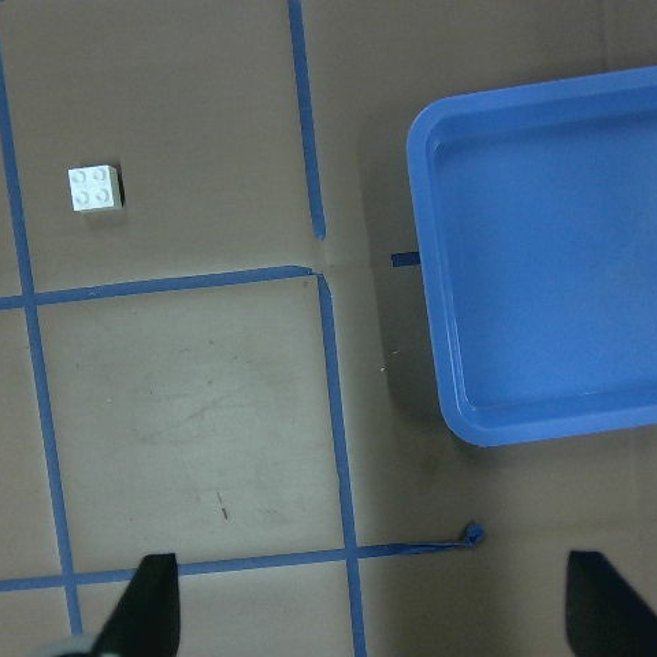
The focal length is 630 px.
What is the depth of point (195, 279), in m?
0.520
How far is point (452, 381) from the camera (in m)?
0.491
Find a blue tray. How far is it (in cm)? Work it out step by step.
Location: (589, 205)
Edges: (579, 78), (627, 426)
Size in the image = √((627 - 579)² + (426 - 78)²) = 351 px
True size ≈ 26.5 cm
Depth = focal length × true size / size in the image = 630 × 26.5 / 351 = 47.6 cm
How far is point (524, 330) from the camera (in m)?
0.516
